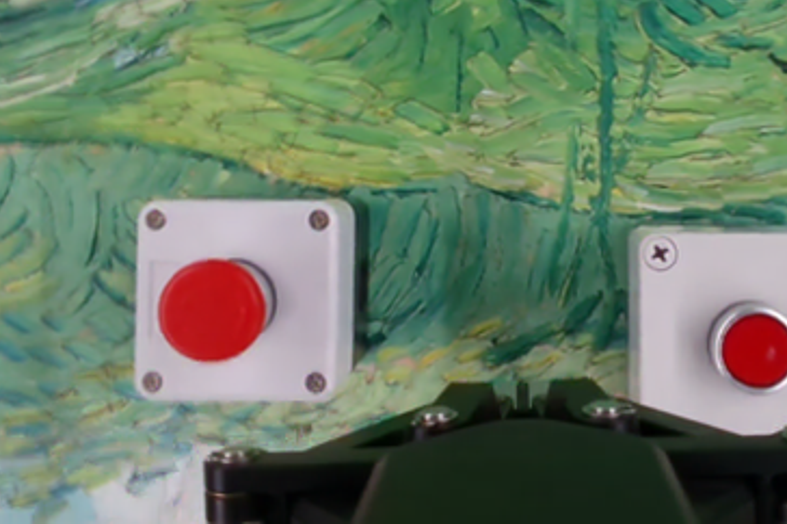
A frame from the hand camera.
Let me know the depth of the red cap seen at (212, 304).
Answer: Its depth is about 0.323 meters.
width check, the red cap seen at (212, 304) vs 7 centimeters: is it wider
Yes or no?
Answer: No.
